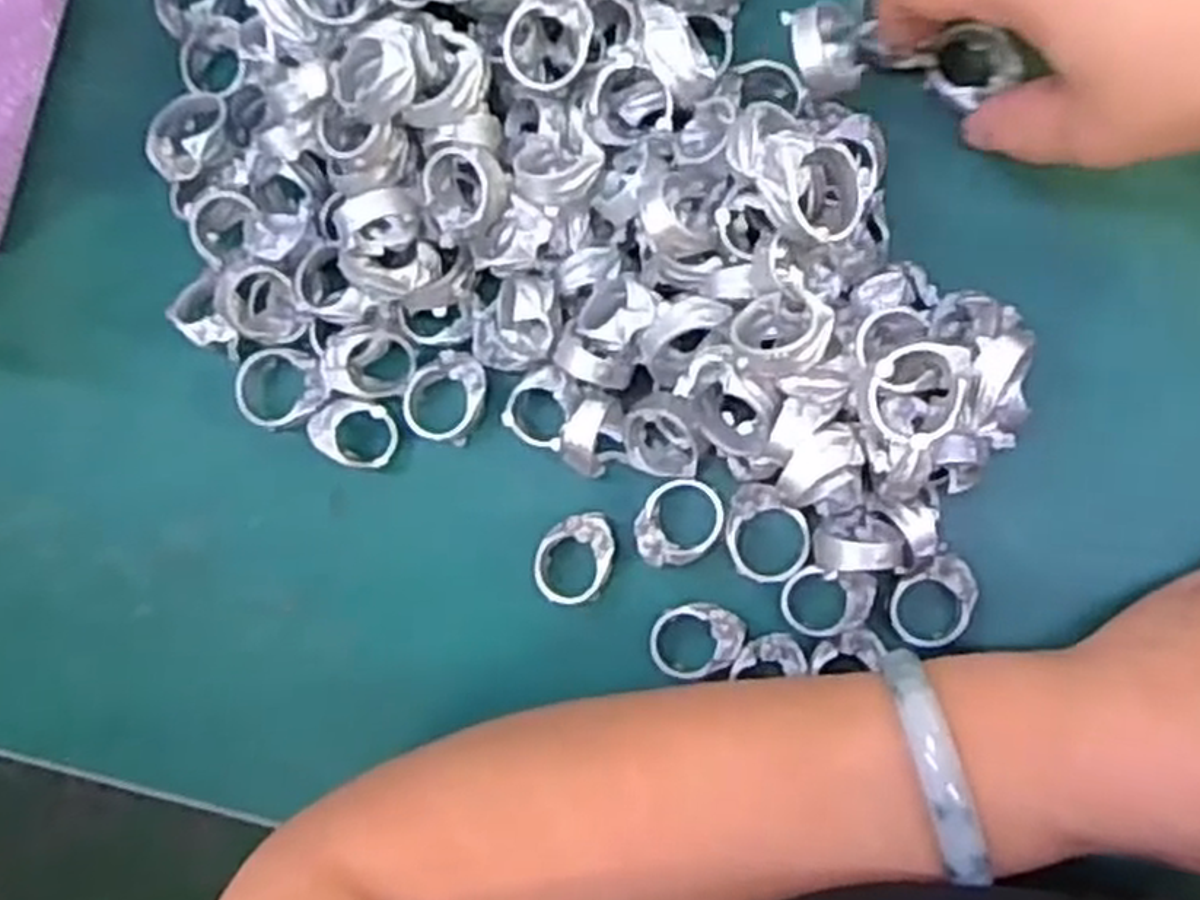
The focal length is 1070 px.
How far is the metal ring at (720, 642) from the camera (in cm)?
33.0
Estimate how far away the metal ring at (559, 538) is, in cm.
33.8
